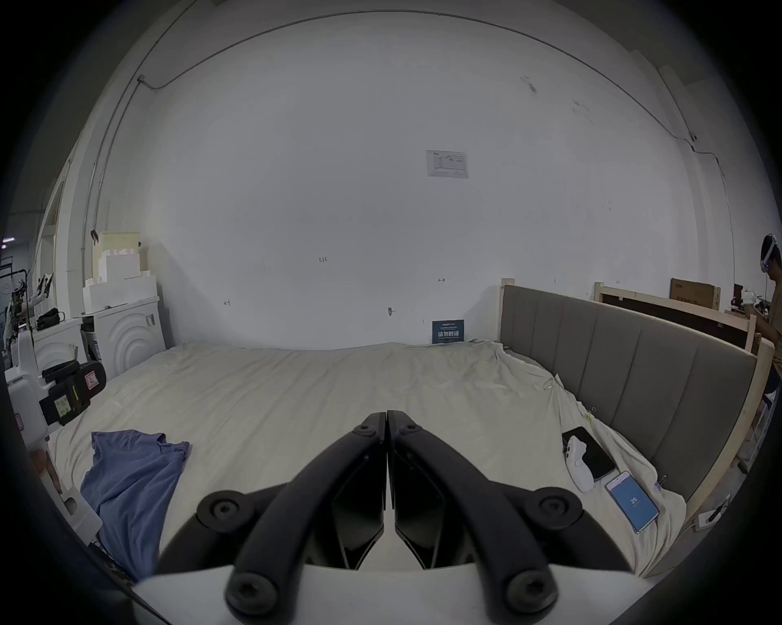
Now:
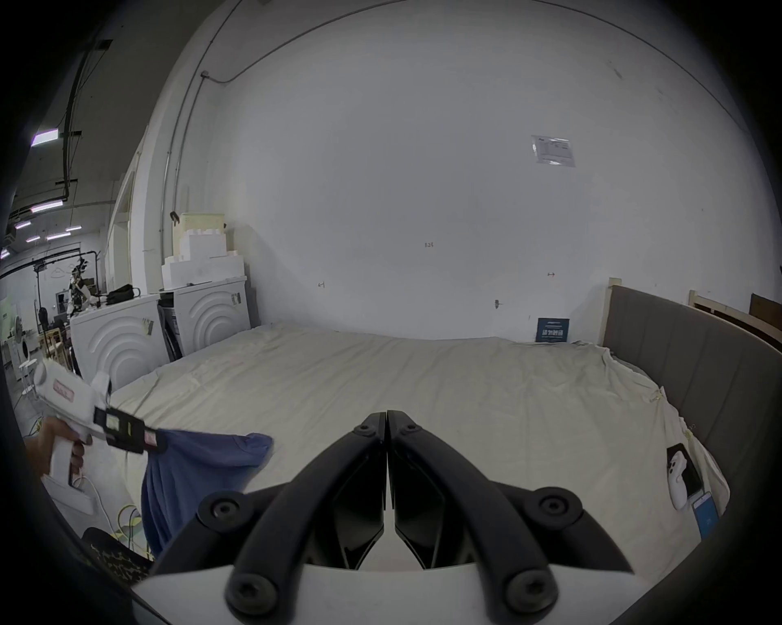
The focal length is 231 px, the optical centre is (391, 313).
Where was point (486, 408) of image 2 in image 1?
[368, 408]
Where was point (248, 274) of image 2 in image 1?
[161, 295]
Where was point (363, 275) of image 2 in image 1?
[264, 291]
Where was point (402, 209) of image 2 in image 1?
[298, 226]
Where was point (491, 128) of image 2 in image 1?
[388, 144]
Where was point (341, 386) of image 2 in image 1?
[240, 399]
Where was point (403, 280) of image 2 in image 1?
[300, 295]
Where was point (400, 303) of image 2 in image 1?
[299, 317]
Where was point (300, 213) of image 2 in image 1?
[207, 231]
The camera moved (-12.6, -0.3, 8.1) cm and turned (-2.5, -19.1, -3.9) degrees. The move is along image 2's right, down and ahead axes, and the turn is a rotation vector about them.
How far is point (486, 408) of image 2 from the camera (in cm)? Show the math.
In image 1: (368, 408)
Lens distortion: too large to triangulate
Estimated depth ≈ 55.6 cm
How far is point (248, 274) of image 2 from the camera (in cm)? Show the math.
In image 1: (161, 295)
Lens distortion: too large to triangulate
Estimated depth ≈ 155.7 cm
